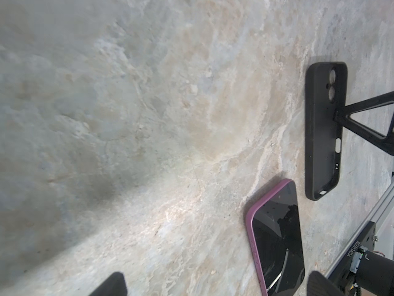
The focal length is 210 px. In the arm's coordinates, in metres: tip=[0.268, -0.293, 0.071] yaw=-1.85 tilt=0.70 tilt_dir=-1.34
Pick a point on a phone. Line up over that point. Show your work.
Phone: pixel (276, 246)
Where the gripper would land: (161, 232)
Error right in the picture ≈ 0.119 m
Error up in the picture ≈ -0.046 m
Picture right, in the arm's axes = (cos(yaw), sin(yaw)) = (cos(-1.85), sin(-1.85)) = (-0.276, -0.961)
Picture up, in the arm's axes = (-sin(yaw), cos(yaw)) = (0.961, -0.276)
Move = error right × picture right + error up × picture up = 0.119 × (-0.276, -0.961) + (-0.046) × (0.961, -0.276) = (-0.077, -0.102) m
Target = tip + move = (0.268, -0.293) + (-0.077, -0.102) = (0.191, -0.395) m
Length of the move = √((-0.077)² + (-0.102)²) = 0.128 m
Already lined up (within 0.02 m)? 0.128 ≥ 0.02, so no
